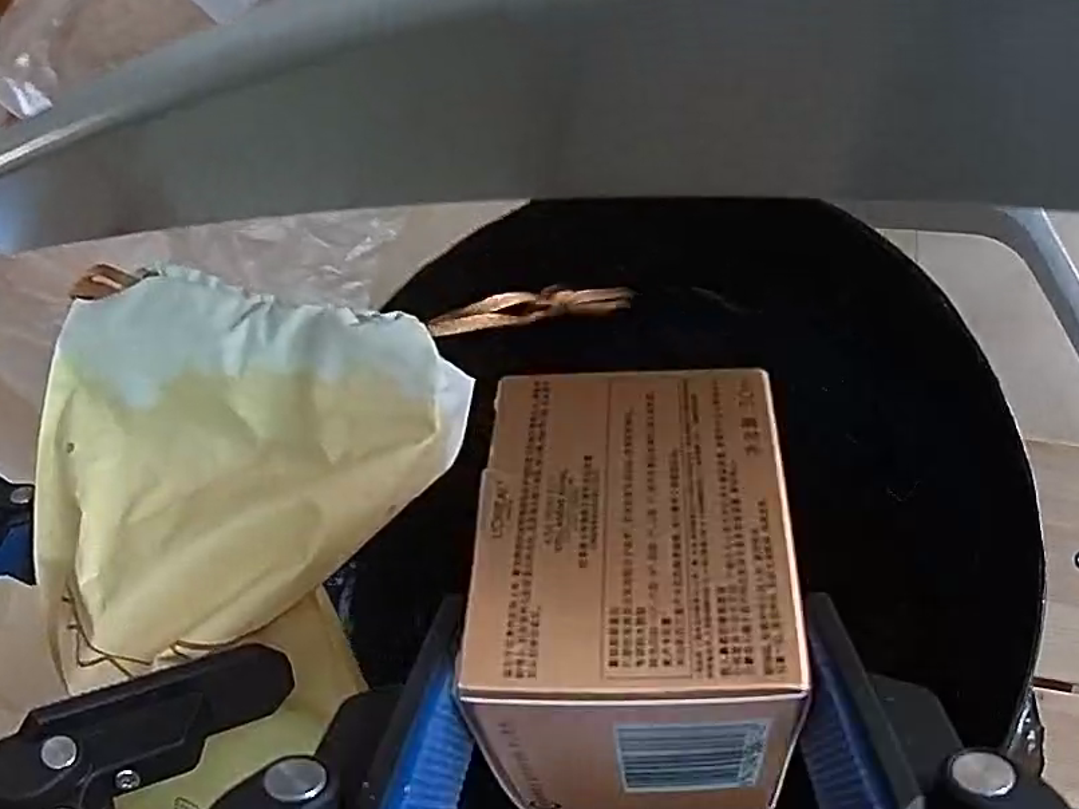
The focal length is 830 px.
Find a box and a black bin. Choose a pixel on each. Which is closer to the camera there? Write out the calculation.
Box: at (633, 553), depth ≈ 10.5 cm
Black bin: at (920, 382), depth ≈ 18.6 cm
Comparison: 10.5 < 18.6
Closer to the camera: box
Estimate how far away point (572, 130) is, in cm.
9.1
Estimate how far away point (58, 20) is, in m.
0.216
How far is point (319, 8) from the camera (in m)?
0.084
